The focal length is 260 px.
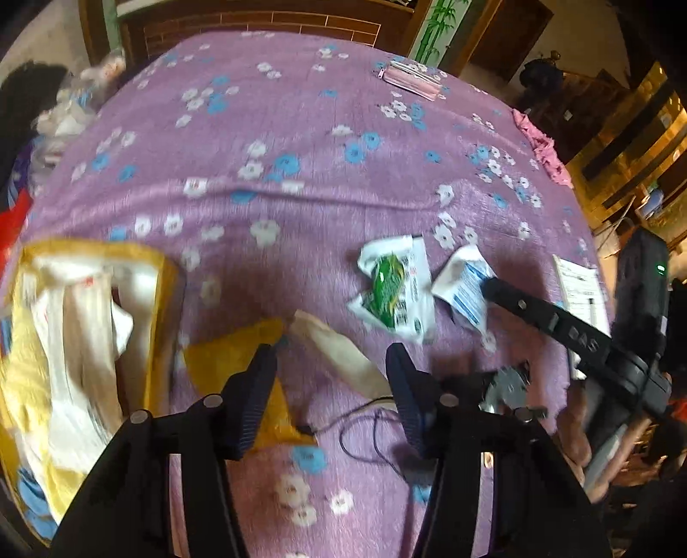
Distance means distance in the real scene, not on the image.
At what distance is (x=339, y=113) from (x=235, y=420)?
31.4 centimetres

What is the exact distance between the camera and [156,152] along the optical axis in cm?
20.3

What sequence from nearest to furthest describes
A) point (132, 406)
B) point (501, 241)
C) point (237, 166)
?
point (132, 406)
point (237, 166)
point (501, 241)

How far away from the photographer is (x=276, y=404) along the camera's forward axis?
0.132 meters

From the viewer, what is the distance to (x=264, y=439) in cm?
12.6

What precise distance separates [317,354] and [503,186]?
30.7 cm

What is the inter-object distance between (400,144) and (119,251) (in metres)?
0.284

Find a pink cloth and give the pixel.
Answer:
(545, 150)

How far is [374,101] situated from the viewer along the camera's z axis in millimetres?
292

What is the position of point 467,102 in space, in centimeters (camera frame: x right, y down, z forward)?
(25.9, -34.2, 36.8)

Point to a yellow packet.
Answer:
(232, 369)

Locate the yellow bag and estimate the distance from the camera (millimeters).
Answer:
[159,275], 128 millimeters

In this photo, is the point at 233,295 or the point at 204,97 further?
the point at 204,97

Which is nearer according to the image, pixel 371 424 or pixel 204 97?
pixel 371 424

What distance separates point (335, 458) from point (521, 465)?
13.0 centimetres

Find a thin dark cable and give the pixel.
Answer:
(369, 429)

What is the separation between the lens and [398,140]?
264mm

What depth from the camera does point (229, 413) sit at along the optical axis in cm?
7.1

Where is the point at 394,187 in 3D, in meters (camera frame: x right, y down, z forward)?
(0.059, -0.087, 0.229)

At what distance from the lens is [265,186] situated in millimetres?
185

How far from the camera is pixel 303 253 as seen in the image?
19.4 cm
